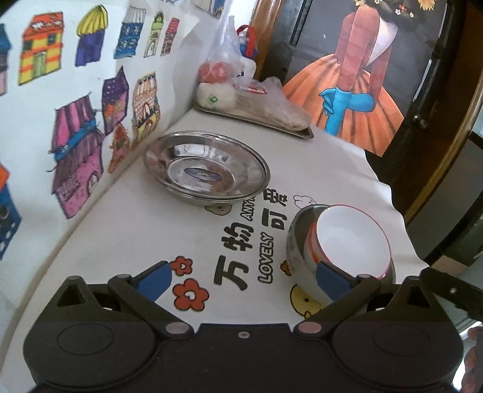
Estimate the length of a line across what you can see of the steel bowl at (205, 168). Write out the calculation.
Actual size ~ 15.8 cm
Edges: (143, 159), (270, 178)
Size in pixels = sqrt((270 - 143)**2 + (178 - 159)**2) = 128 px
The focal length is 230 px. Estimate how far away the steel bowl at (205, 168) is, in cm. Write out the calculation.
Depth = focal length * actual size / size in pixels = 230 * 15.8 / 128 = 28.4 cm
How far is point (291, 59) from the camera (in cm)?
73.2
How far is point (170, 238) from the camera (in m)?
0.214
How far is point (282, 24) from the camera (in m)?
0.637
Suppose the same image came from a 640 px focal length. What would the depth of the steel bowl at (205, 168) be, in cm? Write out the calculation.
Depth = focal length * actual size / size in pixels = 640 * 15.8 / 128 = 79.0 cm
